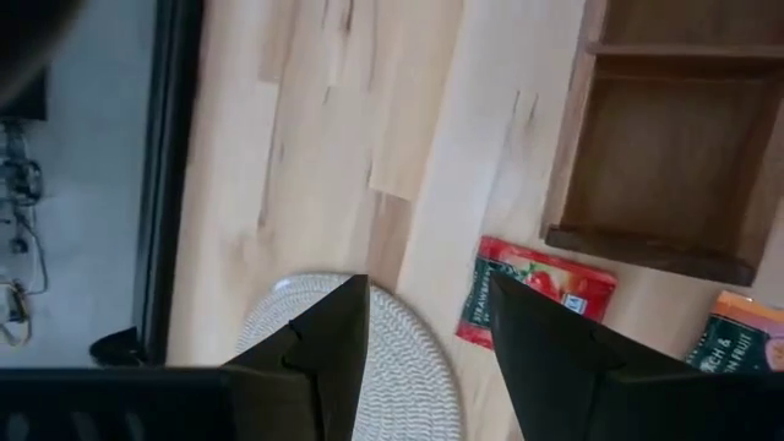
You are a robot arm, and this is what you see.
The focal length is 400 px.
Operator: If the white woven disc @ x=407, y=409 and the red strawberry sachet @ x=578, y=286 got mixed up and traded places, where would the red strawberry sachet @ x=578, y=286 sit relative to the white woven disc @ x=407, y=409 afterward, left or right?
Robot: Left.
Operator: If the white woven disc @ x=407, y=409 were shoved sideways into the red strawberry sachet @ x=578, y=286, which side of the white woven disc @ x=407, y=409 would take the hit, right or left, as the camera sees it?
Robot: Right.
